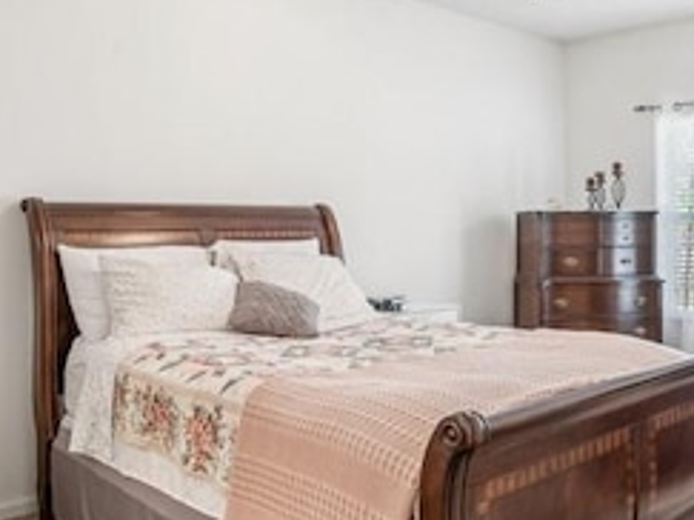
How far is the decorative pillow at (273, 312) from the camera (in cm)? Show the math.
Endpoints: (231, 306), (320, 315)
True size ~ 37.5 cm
Size in pixels = sqrt((320 - 231)**2 + (315 - 306)**2) = 89 px
Focal length ~ 780 px
Distance = focal length * true size / size in pixels = 780 * 37.5 / 89 = 328.7 cm
